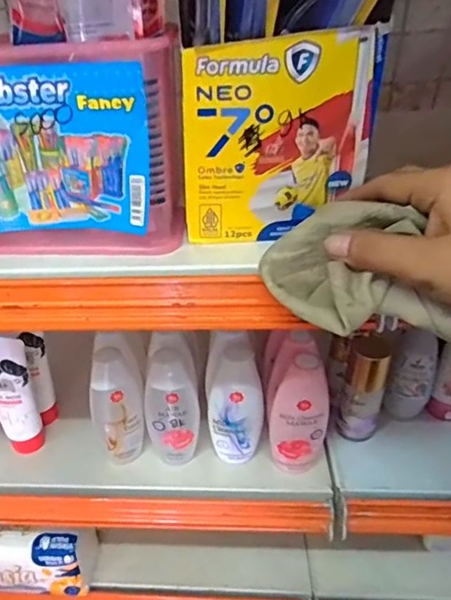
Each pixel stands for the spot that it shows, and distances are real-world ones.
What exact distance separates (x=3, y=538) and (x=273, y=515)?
0.309 meters

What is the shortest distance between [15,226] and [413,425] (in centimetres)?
45.2

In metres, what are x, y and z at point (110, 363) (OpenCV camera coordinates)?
(-0.103, 0.057, 0.440)

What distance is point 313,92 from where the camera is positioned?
314 mm

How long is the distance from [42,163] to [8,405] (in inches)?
10.28

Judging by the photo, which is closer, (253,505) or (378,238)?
(378,238)

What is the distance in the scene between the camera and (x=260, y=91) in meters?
0.311

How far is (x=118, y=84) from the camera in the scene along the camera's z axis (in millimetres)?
303

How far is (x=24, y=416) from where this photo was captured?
0.486m

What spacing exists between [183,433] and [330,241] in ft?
0.857

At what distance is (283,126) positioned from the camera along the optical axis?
12.76 inches

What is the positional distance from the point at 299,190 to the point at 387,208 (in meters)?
0.065

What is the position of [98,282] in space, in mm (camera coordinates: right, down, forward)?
(-86, -10, 338)

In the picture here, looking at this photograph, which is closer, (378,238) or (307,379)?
(378,238)

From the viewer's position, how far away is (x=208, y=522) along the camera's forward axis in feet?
1.627

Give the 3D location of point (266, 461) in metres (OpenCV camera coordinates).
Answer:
(0.040, 0.165, 0.511)

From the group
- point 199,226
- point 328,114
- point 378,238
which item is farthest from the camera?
point 199,226

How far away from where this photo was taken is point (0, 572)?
21.25 inches

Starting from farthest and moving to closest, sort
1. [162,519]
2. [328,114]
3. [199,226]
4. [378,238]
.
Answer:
[162,519], [199,226], [328,114], [378,238]

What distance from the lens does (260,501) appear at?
1.617 feet

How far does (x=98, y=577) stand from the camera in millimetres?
598

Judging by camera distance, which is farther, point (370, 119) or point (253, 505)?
point (253, 505)
